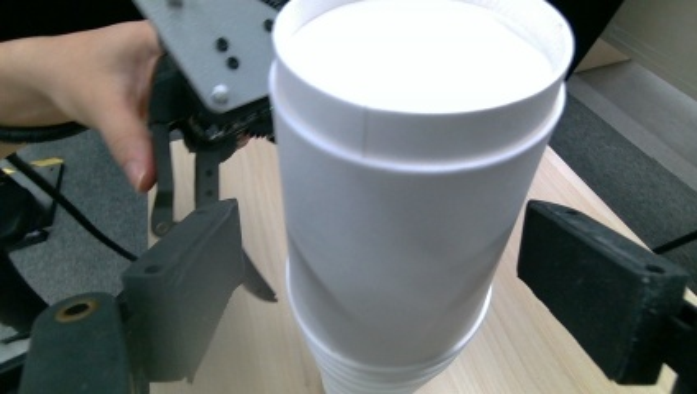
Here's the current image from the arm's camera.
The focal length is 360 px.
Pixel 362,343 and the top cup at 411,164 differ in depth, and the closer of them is the top cup at 411,164.
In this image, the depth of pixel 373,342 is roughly 128 mm.
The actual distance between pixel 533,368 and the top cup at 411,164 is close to 387 mm.
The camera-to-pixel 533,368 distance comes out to 364 mm.
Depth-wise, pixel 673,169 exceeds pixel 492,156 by 1340 mm.
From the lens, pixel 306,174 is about 87 mm away.
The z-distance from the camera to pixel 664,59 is 1352 mm.
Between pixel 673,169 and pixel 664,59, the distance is 430 mm.
